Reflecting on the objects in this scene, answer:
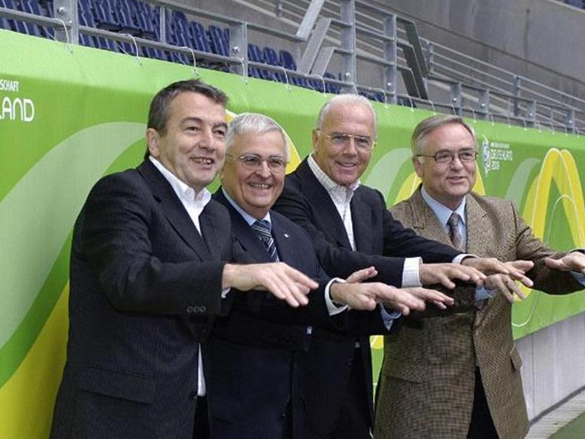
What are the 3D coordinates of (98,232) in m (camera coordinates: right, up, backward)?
(-0.42, -0.03, -2.91)

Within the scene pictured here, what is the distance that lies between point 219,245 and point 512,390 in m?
1.28

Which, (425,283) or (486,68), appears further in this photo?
(486,68)

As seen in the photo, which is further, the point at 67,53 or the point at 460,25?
the point at 460,25

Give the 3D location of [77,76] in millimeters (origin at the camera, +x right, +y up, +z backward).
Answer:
(-551, 366, -3489)

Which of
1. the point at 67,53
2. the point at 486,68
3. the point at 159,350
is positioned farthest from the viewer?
the point at 486,68

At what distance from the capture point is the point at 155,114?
10.3 feet

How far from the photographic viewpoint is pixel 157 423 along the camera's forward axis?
2.94 m

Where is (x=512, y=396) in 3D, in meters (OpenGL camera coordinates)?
(0.65, -0.52, -4.05)

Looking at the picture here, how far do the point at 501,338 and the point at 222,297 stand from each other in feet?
4.63

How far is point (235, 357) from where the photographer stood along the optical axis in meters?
3.28

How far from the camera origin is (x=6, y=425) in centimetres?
317

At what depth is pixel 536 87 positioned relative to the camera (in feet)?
63.9

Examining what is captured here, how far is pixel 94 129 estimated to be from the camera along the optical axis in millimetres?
3551

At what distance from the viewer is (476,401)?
3976 millimetres

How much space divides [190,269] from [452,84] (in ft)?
21.2

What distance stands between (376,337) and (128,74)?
6.99 feet

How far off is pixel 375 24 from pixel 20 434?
633 inches

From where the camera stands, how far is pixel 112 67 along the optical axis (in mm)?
3744

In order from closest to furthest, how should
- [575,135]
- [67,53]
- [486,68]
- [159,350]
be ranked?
[159,350] → [67,53] → [575,135] → [486,68]

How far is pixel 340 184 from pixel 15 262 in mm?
1085

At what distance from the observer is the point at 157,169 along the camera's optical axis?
3097 millimetres

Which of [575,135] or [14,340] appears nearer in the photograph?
[14,340]
